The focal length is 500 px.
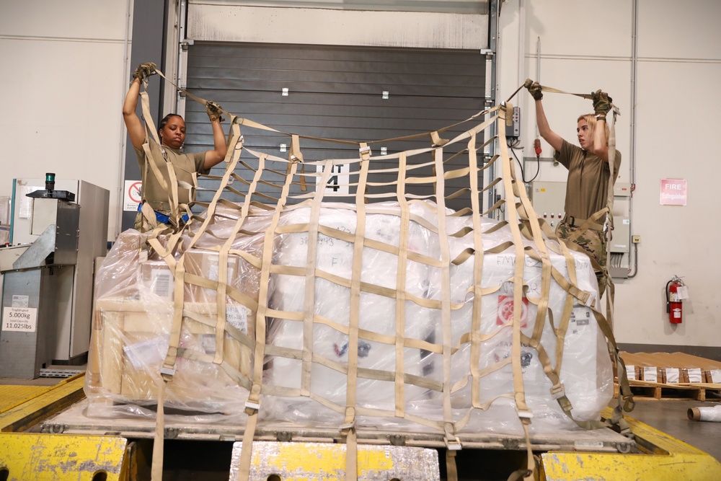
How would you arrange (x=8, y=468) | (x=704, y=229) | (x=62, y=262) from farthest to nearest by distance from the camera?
(x=704, y=229) → (x=62, y=262) → (x=8, y=468)

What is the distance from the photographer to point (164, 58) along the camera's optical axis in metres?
5.66

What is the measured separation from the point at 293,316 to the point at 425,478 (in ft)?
2.96

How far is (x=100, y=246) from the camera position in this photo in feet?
17.5

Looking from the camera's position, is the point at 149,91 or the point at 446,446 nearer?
the point at 446,446

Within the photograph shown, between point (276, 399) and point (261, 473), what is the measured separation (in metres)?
0.39

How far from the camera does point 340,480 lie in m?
2.08

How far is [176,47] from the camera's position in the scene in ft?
20.3

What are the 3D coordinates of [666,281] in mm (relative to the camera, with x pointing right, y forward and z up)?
(3798, 6176, -510)

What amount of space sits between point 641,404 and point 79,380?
431cm

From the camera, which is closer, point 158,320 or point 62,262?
point 158,320

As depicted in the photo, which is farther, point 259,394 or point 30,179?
point 30,179

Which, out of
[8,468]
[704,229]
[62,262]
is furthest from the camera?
[704,229]

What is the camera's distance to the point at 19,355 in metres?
4.42

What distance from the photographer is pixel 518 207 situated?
2.67m

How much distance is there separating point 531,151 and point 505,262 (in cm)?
423

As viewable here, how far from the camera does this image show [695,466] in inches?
85.2

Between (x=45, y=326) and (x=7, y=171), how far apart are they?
271cm

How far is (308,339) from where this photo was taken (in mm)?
2328

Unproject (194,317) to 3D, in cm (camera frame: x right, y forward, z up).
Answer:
(-79, 237, -37)

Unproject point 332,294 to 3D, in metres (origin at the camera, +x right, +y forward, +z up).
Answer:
(-0.13, 2.40, -0.26)

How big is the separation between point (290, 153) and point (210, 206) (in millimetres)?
745

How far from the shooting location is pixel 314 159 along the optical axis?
6246 millimetres
